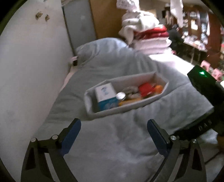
What's the distance to pixel x=51, y=78 from the camera position (centimetres)? Roughly is fine. Tell me briefly.
Close to 53 cm.
What's the distance to pixel x=172, y=141 from the camera position (centimetres)? Roughly is fine. Tell me briefly.
Close to 6 cm.
What's the distance to the grey fabric bin near x=112, y=111 from the camera position (centimetres)? Roughly is fine. Tell me briefly.
Close to 25 cm.
What's the distance to the silver-capped jar near x=120, y=96 from the camera position (centimetres)? Roughly is fine. Tell me briefly.
Close to 32 cm.
What's the distance to the blue-and-white box near x=106, y=96 from the camera position (centimetres)? Roughly is fine. Tell me briefly.
Close to 28 cm.
